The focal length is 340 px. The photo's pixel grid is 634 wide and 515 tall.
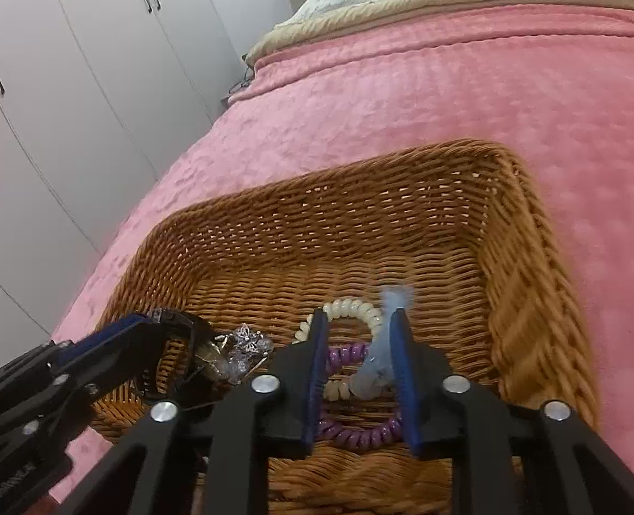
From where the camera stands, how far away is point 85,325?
35.0cm

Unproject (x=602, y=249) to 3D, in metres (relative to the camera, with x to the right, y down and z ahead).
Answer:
(0.179, -0.003, 0.154)

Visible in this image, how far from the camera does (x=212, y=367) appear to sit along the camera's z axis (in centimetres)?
18.8

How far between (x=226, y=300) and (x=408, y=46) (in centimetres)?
66.7

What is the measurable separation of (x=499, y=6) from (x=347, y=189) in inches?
34.31

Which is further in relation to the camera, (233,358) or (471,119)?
(471,119)

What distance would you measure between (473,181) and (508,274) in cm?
6.2

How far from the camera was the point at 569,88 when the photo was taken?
11.50 inches

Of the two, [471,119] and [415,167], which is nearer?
[415,167]

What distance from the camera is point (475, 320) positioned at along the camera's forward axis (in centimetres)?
16.2

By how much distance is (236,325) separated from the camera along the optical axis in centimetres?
22.7

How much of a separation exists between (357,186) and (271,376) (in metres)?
0.148

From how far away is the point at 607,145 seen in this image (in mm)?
206

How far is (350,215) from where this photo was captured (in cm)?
21.8

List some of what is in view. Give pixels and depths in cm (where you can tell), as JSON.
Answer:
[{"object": "cream coil hair tie", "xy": [349, 309]}, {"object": "purple coil hair tie", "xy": [357, 431]}, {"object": "pale blue hair clip", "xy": [381, 360], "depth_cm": 14.5}, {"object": "brown wicker basket", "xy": [531, 236], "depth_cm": 11.9}]

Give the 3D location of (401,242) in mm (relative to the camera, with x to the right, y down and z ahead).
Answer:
(55, -10, 214)

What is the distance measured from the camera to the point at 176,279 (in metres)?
0.277

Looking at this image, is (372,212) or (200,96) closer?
(372,212)
